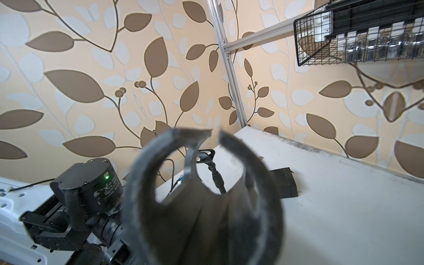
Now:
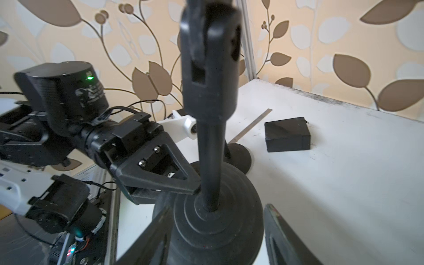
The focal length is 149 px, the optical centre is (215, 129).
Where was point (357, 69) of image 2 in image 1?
[324, 125]
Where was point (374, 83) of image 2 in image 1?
[339, 136]
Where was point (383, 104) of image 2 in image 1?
[349, 152]
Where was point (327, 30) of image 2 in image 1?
[298, 97]
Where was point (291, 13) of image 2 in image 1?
[269, 82]
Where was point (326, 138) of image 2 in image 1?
[309, 185]
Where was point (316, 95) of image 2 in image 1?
[298, 142]
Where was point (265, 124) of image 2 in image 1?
hidden
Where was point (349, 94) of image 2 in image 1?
[323, 143]
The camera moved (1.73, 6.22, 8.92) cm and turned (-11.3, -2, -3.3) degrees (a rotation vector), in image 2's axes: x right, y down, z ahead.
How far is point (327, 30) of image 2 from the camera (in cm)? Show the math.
In image 1: (298, 97)
Lens distortion: small, but non-square pixels can throw off triangulation
Depth ≈ 41.6 cm
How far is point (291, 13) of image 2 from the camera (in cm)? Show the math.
In image 1: (269, 82)
Lens distortion: small, but non-square pixels can throw off triangulation
Depth ≈ 48.1 cm
